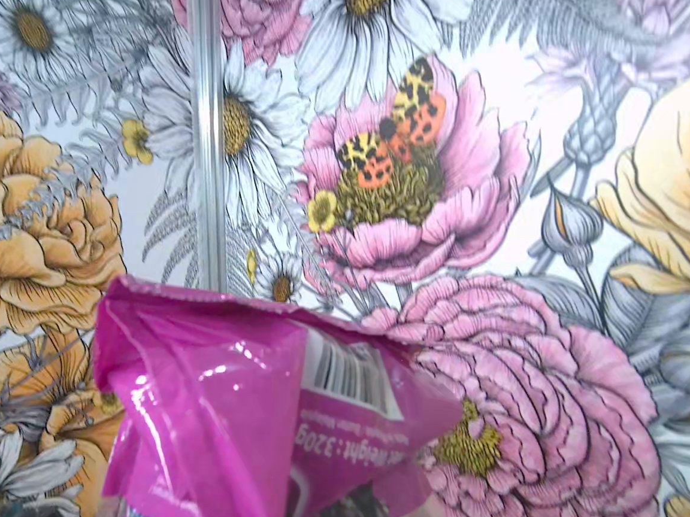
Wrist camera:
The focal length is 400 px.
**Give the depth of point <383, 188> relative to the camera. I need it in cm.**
Roughly 57 centimeters.

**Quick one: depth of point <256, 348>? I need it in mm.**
Roughly 87 millimeters.

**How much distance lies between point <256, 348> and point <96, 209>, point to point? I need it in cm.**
Roughly 63 centimeters.

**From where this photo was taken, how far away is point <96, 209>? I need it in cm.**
Roughly 59 centimeters.

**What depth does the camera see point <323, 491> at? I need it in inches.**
Roughly 4 inches.

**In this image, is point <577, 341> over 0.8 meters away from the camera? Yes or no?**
No.

